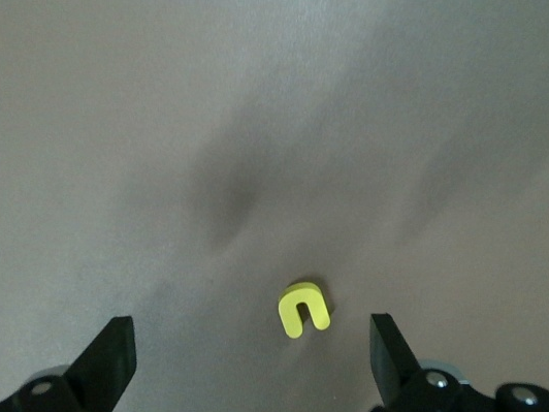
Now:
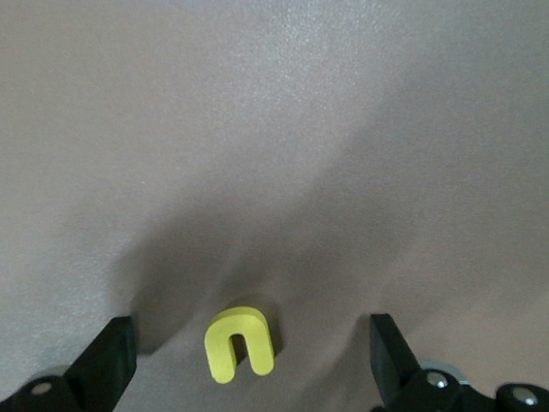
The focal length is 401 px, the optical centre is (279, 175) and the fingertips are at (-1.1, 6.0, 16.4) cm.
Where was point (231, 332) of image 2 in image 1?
[297, 301]
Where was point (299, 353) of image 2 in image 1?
[347, 312]
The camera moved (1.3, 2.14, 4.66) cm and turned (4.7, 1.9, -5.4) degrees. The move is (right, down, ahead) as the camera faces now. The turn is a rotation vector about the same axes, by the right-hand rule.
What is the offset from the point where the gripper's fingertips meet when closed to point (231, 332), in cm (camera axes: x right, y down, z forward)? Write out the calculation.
In image 1: (297, 301)
Lens distortion: small
With the camera's turn undone = (297, 301) rotated by (-4.7, -1.9, 5.4) degrees = (270, 339)
Shift in x = 270 − 231 = 39 px
Pixels from centre = 270 − 279 = -9 px
Depth = (focal length × move right − pixels from centre × move ahead) / shift = (401 × 1.3 − (-9) × 4.66) / 39 = (521.3 − (-41.94)) / 39 = 563.24 / 39 = 14.4 cm
Right of the camera = (x − centre x) × depth / focal length = (231 − 279) × 14.4 / 401 = -1.7 cm
Down from the camera = (y − centre y) × depth / focal length = (332 − 175) × 14.4 / 401 = 5.6 cm
Offset = (right, down, depth) − fingertips = (-1.7, 5.6, 14.4) − (-1.1, 6.0, 16.4) = (-0.6, -0.4, -2.0) cm
Between the fingers? yes
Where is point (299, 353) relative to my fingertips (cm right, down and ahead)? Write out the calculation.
In image 1: (347, 312)
Lens distortion: small
With the camera's turn undone = (347, 312) rotated by (-4.7, -1.9, 5.4) degrees = (320, 355)
Shift in x = 320 − 299 = 21 px
Pixels from centre = 320 − 279 = 41 px
Depth = (focal length × move right − pixels from centre × move ahead) / shift = (401 × 1.3 − 41 × 4.66) / 21 = (521.3 − 191.06) / 21 = 330.24 / 21 = 15.7 cm
Right of the camera = (x − centre x) × depth / focal length = (299 − 279) × 15.7 / 401 = 0.8 cm
Down from the camera = (y − centre y) × depth / focal length = (353 − 175) × 15.7 / 401 = 7.0 cm
Offset = (right, down, depth) − fingertips = (0.8, 7.0, 15.7) − (-1.1, 6.0, 16.4) = (1.9, 1.0, -0.7) cm
Between the fingers? maybe
